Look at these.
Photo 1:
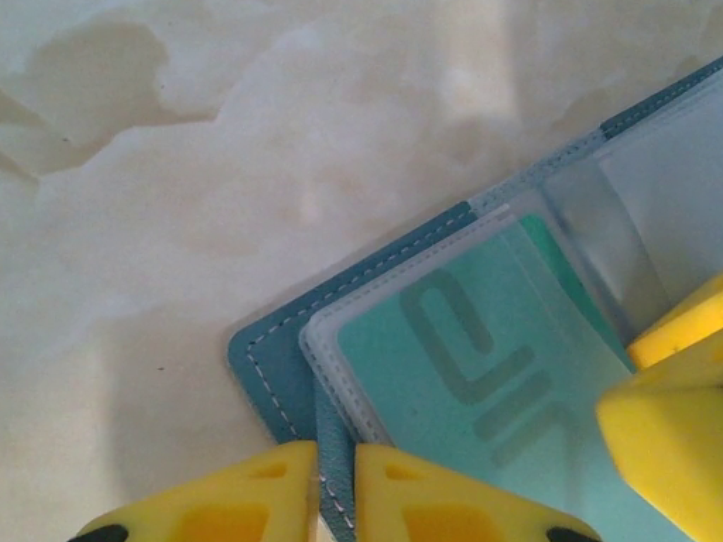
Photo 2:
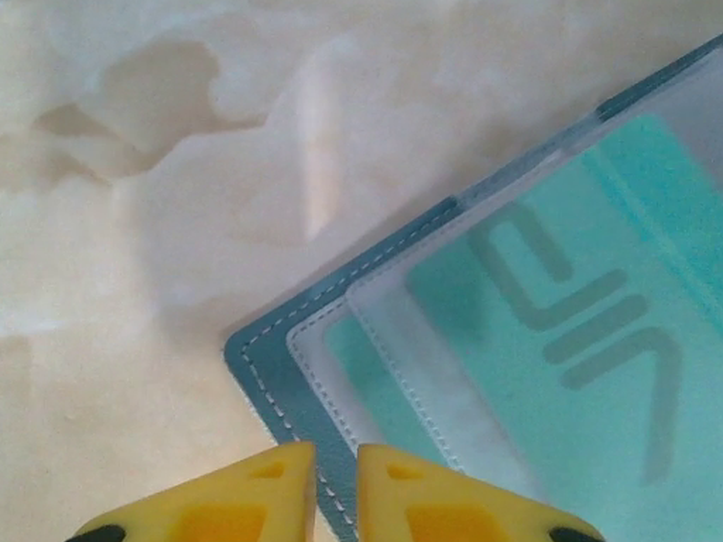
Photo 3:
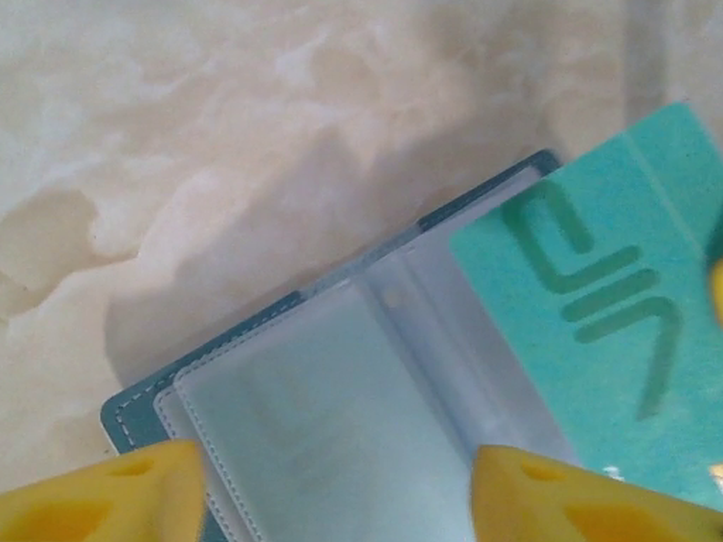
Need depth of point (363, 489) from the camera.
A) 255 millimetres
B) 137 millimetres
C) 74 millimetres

B) 137 millimetres

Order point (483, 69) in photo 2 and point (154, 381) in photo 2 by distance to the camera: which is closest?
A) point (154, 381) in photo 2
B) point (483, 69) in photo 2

A) point (154, 381) in photo 2

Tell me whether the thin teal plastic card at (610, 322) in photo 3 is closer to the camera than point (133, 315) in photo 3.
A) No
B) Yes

B) Yes

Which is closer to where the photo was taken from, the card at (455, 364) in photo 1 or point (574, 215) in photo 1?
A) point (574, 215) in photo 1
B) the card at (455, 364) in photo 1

B) the card at (455, 364) in photo 1

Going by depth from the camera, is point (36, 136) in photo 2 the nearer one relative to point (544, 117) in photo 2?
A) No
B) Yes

B) Yes

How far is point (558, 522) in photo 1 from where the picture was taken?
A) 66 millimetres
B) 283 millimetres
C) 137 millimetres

A) 66 millimetres

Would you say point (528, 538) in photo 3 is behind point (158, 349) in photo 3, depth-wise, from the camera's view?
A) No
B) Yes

A) No

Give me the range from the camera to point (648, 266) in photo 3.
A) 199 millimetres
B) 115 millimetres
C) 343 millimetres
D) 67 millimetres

B) 115 millimetres

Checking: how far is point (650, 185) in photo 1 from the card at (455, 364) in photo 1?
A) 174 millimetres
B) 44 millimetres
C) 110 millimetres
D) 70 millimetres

D) 70 millimetres

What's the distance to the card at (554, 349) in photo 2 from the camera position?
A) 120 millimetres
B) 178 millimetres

A) 120 millimetres

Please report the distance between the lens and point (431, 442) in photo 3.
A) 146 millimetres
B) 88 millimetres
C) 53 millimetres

A) 146 millimetres

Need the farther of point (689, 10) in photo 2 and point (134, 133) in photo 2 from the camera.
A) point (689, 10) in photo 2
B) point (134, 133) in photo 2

A) point (689, 10) in photo 2

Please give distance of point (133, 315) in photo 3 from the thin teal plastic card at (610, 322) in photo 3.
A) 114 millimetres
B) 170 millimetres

A) 114 millimetres

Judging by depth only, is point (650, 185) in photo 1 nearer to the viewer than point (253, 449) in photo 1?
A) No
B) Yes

A) No

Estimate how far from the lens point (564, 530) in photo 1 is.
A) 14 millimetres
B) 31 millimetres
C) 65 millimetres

C) 65 millimetres

